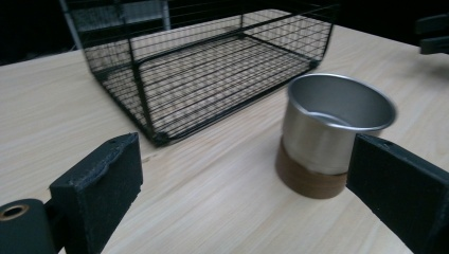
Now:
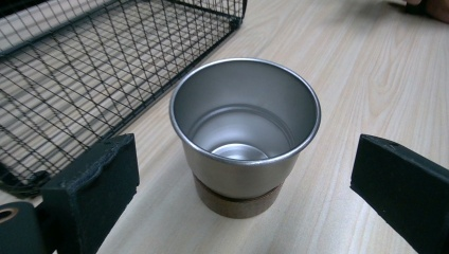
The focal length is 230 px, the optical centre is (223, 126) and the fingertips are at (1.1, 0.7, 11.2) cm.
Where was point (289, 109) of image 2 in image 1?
[366, 117]
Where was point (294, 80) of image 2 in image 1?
[374, 95]
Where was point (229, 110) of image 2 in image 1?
[315, 115]
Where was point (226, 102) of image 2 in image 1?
[314, 108]
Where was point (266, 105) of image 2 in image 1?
[346, 114]
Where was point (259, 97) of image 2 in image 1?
[341, 108]
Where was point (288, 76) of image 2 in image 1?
[369, 92]
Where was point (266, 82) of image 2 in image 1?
[349, 95]
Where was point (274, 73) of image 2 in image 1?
[358, 89]
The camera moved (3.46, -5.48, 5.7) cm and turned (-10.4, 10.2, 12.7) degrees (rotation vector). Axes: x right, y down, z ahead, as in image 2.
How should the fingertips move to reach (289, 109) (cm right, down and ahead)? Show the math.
Match in image 1: (366, 117)
Lens distortion: small
Corrected for the turn = (366, 117) rotated by (10.4, -10.2, -12.7) degrees = (309, 52)
Shift in y = 52 - 109 = -57 px
Pixels from centre = 52 - 126 = -74 px
Depth = (focal length * move down - pixels from centre * move ahead) / shift = (230 * (-5.48) - (-74) * 5.7) / (-57) = (-1260.4 - (-421.8)) / (-57) = -838.6 / (-57) = 14.7 cm
Right of the camera = (x - centre x) * depth / focal length = (289 - 223) * 14.7 / 230 = 4.2 cm
Down from the camera = (y - centre y) * depth / focal length = (109 - 126) * 14.7 / 230 = -1.1 cm
From the fingertips = (right, down, depth) - fingertips = (4.2, -1.1, 14.7) - (1.1, 0.7, 11.2) = (3.1, -1.8, 3.5) cm
Would closing now pinch that exact spot? no
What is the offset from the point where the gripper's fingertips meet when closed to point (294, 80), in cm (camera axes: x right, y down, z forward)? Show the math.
Match in image 1: (374, 95)
Lens distortion: small
Corrected for the turn = (374, 95) rotated by (10.4, -10.2, -12.7) degrees = (313, 29)
Shift in y = 29 - 80 = -51 px
Pixels from centre = 29 - 126 = -97 px
Depth = (focal length * move down - pixels from centre * move ahead) / shift = (230 * (-5.48) - (-97) * 5.7) / (-51) = (-1260.4 - (-552.9)) / (-51) = -707.5 / (-51) = 13.9 cm
Right of the camera = (x - centre x) * depth / focal length = (294 - 223) * 13.9 / 230 = 4.3 cm
Down from the camera = (y - centre y) * depth / focal length = (80 - 126) * 13.9 / 230 = -2.8 cm
From the fingertips = (right, down, depth) - fingertips = (4.3, -2.8, 13.9) - (1.1, 0.7, 11.2) = (3.2, -3.5, 2.7) cm
Would closing now pinch that exact spot? no
